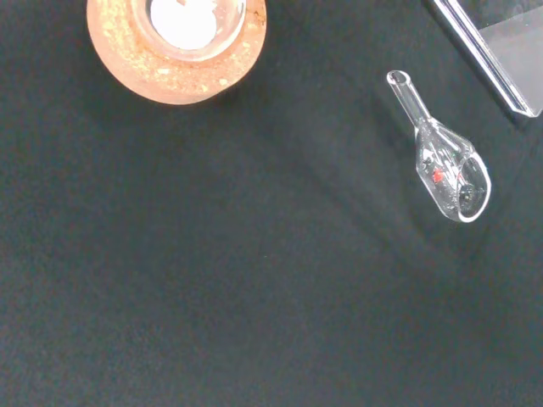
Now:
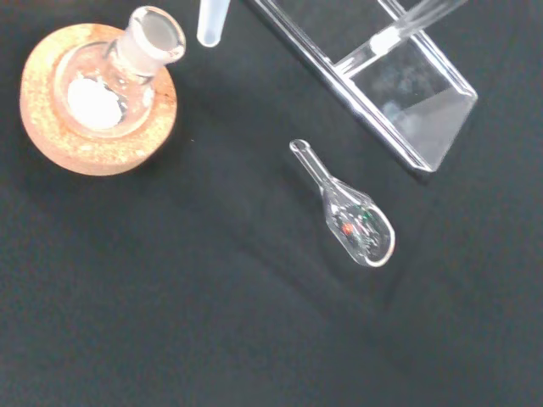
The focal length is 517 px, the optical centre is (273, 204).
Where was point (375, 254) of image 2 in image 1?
[466, 208]
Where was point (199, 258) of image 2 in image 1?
[277, 203]
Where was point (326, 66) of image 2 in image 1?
out of view
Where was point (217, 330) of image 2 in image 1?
[292, 281]
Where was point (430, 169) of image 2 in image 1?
[532, 113]
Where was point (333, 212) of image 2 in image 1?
[425, 157]
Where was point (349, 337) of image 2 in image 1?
[427, 296]
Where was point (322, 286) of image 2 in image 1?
[404, 239]
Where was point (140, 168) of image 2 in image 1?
[218, 97]
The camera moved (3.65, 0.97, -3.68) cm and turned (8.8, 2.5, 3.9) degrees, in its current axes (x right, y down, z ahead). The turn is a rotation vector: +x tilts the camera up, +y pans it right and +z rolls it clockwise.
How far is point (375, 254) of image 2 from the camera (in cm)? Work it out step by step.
Same point in image 1: (466, 208)
Lens distortion: small
With the camera's turn undone = (466, 208) rotated by (-8.8, -2.5, -3.9) degrees = (445, 275)
Disparity in x = 445 - 375 = 70 px
Pixels from centre = 445 - 273 = 172 px
Depth = (focal length · move right - pixels from centre · move ahead) / disparity = (517 · 3.65 - 172 · (-3.68)) / 70 = (1887.05 - (-632.96)) / 70 = 2520.01 / 70 = 36.0 cm
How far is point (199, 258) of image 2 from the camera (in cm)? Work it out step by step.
Same point in image 1: (277, 203)
Lens distortion: small
With the camera's turn undone = (277, 203) rotated by (-8.8, -2.5, -3.9) degrees = (257, 283)
Disparity in x = 257 - 199 = 58 px
Pixels from centre = 257 - 273 = -16 px
Depth = (focal length · move right - pixels from centre · move ahead) / disparity = (517 · 3.65 - (-16) · (-3.68)) / 58 = (1887.05 - 58.88) / 58 = 1828.17 / 58 = 31.5 cm
